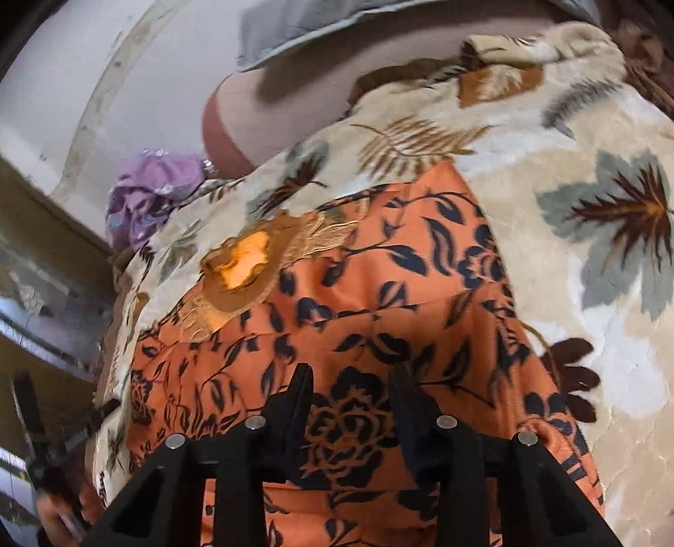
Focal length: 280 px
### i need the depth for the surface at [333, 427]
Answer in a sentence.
The camera depth at the surface at [333, 427] is 5.5 inches.

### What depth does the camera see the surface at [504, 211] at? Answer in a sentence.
Relative to the camera, the surface at [504, 211] sits at a depth of 6.3 inches.

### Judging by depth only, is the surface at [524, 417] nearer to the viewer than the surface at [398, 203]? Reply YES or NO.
YES.

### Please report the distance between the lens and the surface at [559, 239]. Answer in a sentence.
Measured from the camera, the surface at [559, 239] is 5.1 inches away.

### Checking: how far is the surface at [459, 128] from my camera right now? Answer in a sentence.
The surface at [459, 128] lies at roughly 9.2 inches from the camera.

